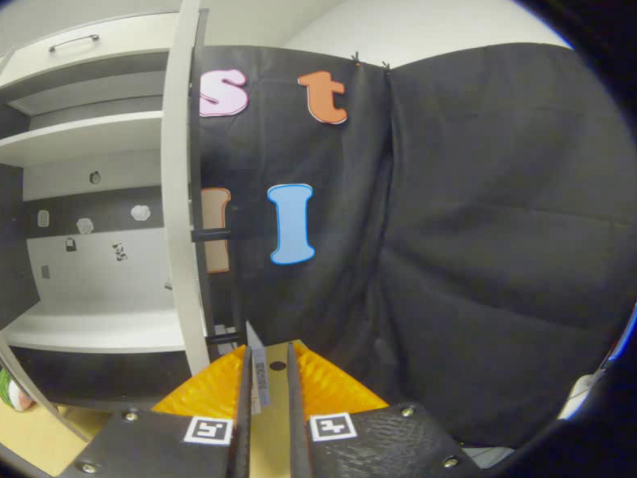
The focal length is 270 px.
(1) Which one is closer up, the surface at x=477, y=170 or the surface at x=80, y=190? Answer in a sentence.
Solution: Looking at the surface at x=477, y=170 and the surface at x=80, y=190, the camera sits closer to the surface at x=80, y=190.
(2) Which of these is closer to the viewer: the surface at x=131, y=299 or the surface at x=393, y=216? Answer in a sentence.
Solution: Of the surface at x=131, y=299 and the surface at x=393, y=216, the shallower in depth is the surface at x=131, y=299.
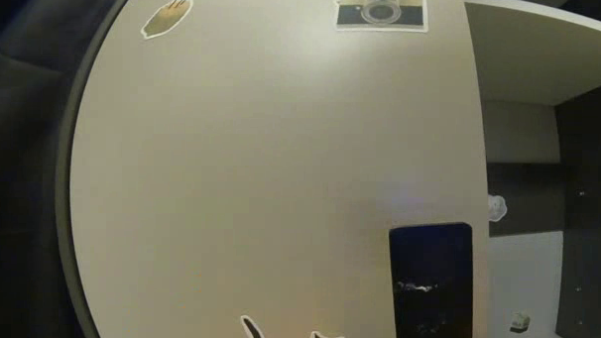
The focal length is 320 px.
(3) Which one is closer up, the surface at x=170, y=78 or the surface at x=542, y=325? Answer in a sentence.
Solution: Looking at the surface at x=170, y=78 and the surface at x=542, y=325, the camera sits closer to the surface at x=170, y=78.
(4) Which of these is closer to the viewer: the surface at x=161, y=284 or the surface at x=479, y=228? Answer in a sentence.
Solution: Of the surface at x=161, y=284 and the surface at x=479, y=228, the shallower in depth is the surface at x=479, y=228.
